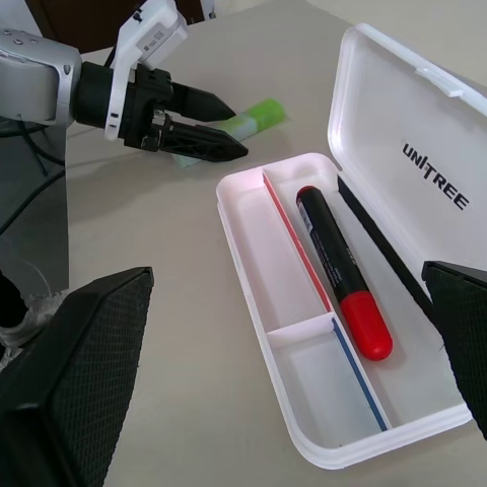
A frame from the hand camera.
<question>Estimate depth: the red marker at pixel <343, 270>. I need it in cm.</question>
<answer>22.1 centimetres.</answer>
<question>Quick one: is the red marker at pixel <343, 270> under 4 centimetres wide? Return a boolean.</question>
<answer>True</answer>
